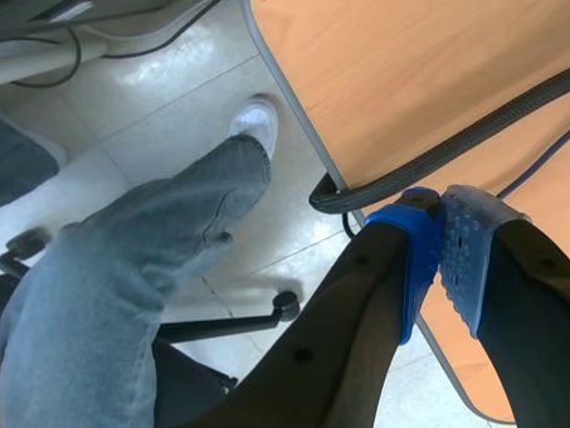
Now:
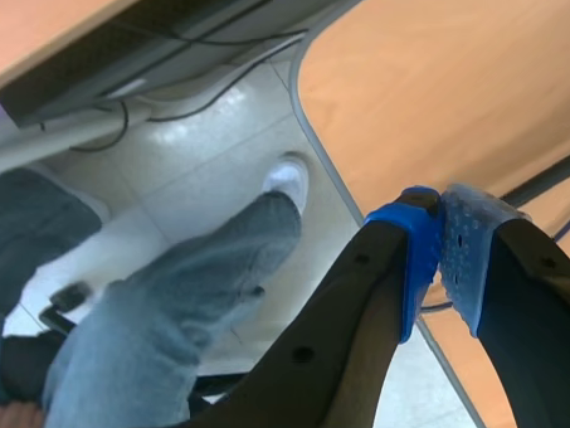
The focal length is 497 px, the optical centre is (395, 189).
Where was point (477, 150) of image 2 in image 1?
[448, 74]
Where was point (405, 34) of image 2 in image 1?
out of view
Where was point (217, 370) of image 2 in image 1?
[183, 317]
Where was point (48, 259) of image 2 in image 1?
[1, 204]
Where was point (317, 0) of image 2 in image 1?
out of view
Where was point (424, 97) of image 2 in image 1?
[391, 12]
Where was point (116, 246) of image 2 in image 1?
[75, 190]
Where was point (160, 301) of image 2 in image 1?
[115, 243]
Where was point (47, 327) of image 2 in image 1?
[2, 272]
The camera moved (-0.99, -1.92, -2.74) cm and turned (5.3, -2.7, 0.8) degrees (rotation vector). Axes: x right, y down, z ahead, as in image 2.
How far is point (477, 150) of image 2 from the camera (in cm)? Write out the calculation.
Same point in image 1: (448, 74)
Lens distortion: small
Without the rotation = (448, 74) rotated by (-5.3, 2.7, -0.8) degrees = (469, 120)
Disparity in y = 120 - 150 = -30 px
Pixels from centre = 120 - 189 = -69 px
Depth = (focal length × move down - pixels from centre × move ahead) / disparity = (497 × (-1.92) - (-69) × (-2.74)) / (-30) = (-954.24 - 189.06) / (-30) = -1143.3 / (-30) = 38.1 cm
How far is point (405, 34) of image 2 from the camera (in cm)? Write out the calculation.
Same point in image 1: out of view, so can't triangulate
Estimated depth ≈ 34.8 cm
